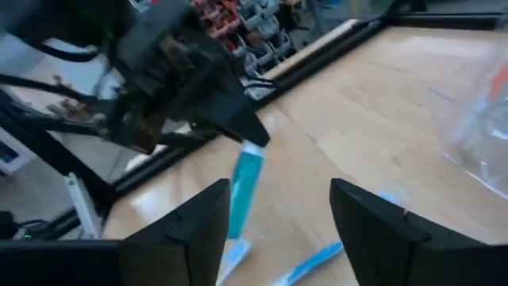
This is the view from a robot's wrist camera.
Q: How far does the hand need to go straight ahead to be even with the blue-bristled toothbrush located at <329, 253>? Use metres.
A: 0.089 m.
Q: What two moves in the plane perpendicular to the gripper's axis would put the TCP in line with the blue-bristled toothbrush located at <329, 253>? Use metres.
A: 0.057 m right, 0.120 m down.
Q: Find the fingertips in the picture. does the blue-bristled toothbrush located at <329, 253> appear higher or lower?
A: Lower.
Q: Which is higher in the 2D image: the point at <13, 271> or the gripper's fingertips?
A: The gripper's fingertips.
